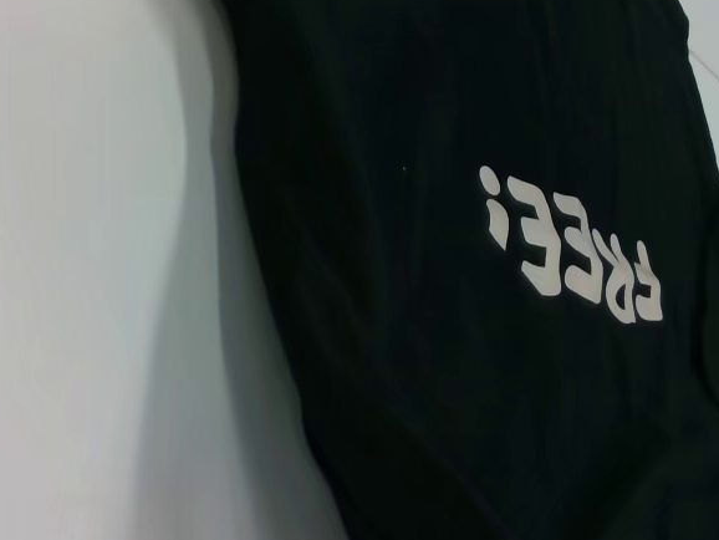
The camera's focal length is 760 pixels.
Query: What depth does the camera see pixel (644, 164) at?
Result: Roughly 45.3 centimetres
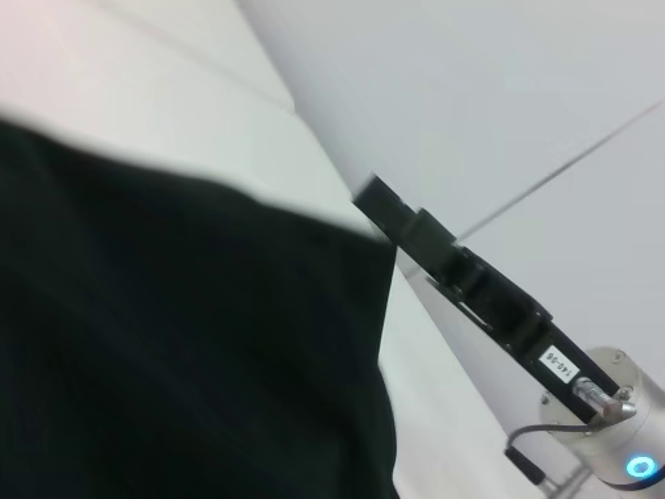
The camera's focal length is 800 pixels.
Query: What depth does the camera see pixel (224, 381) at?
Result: Roughly 33.4 centimetres
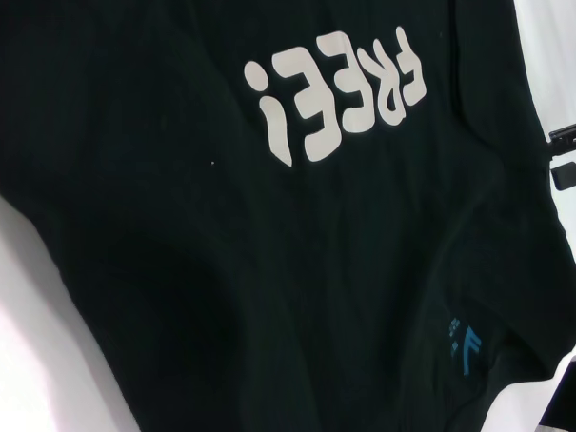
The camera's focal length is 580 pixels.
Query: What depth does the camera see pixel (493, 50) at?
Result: Roughly 44.7 centimetres
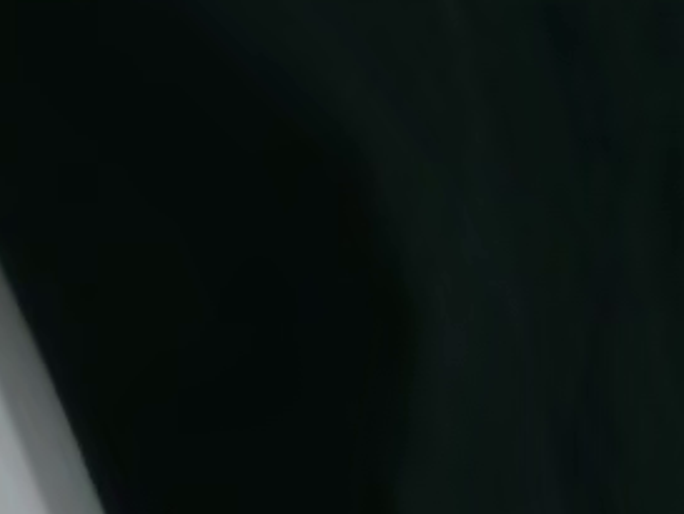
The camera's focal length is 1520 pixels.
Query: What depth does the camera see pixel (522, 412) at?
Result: Roughly 20.9 centimetres
